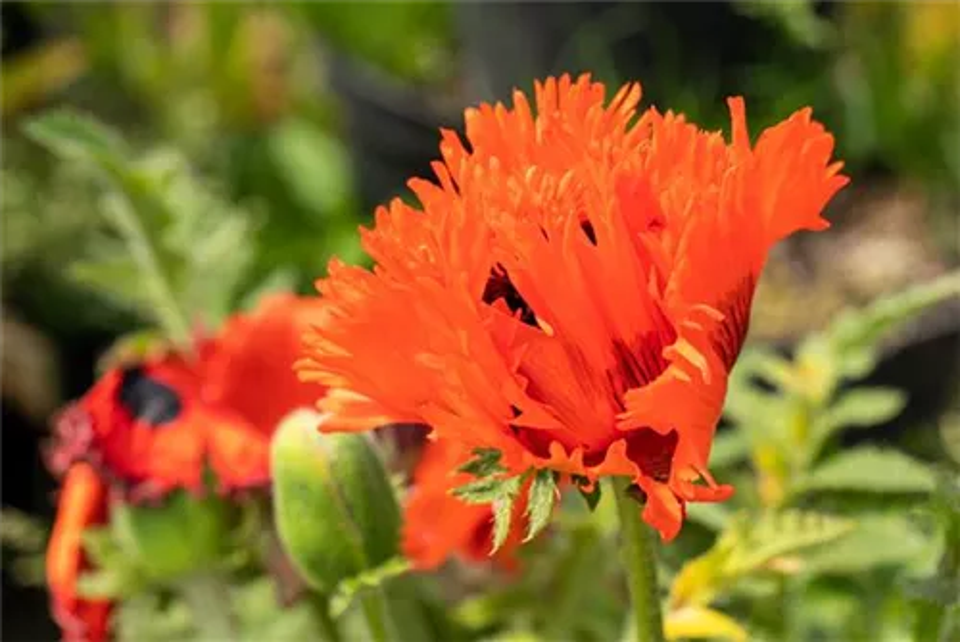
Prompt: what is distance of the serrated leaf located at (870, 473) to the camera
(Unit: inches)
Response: Looks like 25.4 inches.

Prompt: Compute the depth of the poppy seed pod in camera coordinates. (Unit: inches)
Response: That's 22.0 inches.

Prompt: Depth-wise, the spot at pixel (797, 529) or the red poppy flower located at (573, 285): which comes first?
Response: The red poppy flower located at (573, 285), by the look of it.

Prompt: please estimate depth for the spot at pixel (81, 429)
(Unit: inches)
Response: 24.9 inches, roughly.

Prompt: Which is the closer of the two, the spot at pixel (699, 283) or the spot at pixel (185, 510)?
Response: The spot at pixel (699, 283) sits closer.

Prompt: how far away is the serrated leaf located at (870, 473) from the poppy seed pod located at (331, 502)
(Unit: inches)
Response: I get 6.0 inches.

